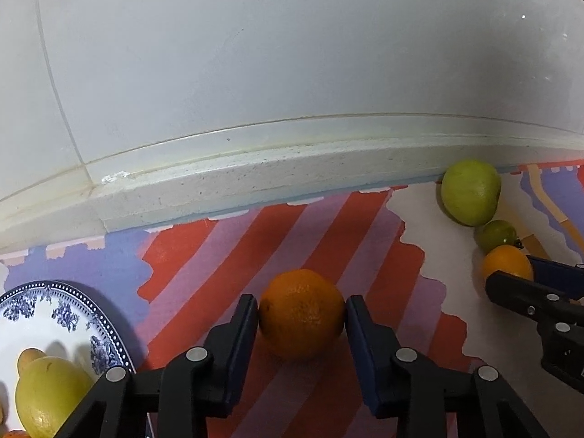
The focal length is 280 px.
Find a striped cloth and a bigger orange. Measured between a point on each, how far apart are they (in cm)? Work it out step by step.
Striped cloth: pixel (314, 241), depth ≈ 17.4 cm
Bigger orange: pixel (302, 312), depth ≈ 10.5 cm
Gap in the image plane ≈ 2.6 cm
Depth gap = 17.4 - 10.5 = 6.9 cm
Total distance = √(gap in the image plane² + depth gap²) = √(2.6² + 6.9²) = 7.4 cm
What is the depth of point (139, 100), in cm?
13.0
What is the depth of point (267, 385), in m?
0.116
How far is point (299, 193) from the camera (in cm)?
19.0
